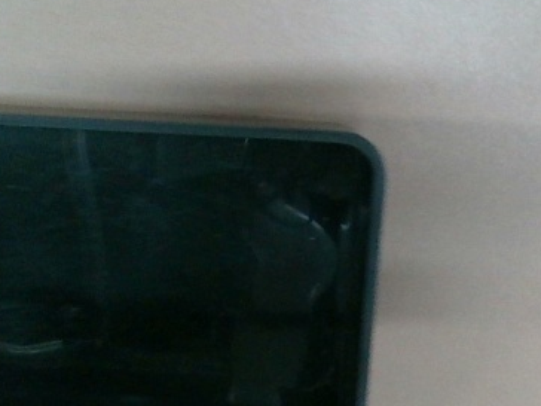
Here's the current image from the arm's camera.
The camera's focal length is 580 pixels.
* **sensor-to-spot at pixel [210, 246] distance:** 30.8 centimetres
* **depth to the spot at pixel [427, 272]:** 29.3 centimetres
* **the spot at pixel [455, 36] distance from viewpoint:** 26.4 centimetres
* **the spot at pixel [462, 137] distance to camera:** 27.4 centimetres
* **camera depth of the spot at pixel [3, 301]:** 33.7 centimetres
